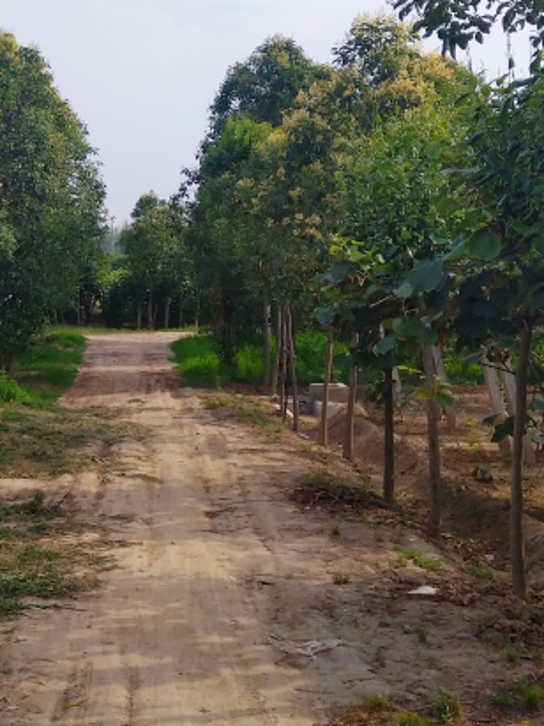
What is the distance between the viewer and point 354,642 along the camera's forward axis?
9249 millimetres

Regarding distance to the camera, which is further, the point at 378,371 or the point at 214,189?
the point at 214,189

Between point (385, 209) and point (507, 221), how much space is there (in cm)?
521

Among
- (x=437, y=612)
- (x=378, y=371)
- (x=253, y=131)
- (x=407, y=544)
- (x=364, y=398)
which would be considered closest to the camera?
(x=437, y=612)

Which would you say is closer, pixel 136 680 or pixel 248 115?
pixel 136 680

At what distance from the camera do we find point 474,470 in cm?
1828

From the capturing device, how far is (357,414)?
24.5 metres

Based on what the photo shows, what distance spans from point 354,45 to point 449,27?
12.8m

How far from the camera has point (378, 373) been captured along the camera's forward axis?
16000 mm

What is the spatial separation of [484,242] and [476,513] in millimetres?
9629

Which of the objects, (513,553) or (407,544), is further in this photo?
(407,544)

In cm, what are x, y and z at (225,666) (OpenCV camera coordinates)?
(-34, 210, 860)

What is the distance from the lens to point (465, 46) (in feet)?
30.0

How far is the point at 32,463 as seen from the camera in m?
17.5

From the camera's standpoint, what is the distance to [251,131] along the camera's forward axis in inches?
1371

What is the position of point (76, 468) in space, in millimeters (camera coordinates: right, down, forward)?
(-2804, 1501, 17287)

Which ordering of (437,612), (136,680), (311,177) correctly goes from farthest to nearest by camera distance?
(311,177) > (437,612) > (136,680)

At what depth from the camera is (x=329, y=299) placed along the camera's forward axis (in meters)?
16.8

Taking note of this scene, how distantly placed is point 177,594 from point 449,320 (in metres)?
3.51

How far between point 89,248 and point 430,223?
22.4 metres

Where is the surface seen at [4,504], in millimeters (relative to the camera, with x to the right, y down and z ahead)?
(-3181, 1664, 14288)

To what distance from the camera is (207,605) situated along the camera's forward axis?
1016 centimetres

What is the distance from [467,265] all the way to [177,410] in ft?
59.8
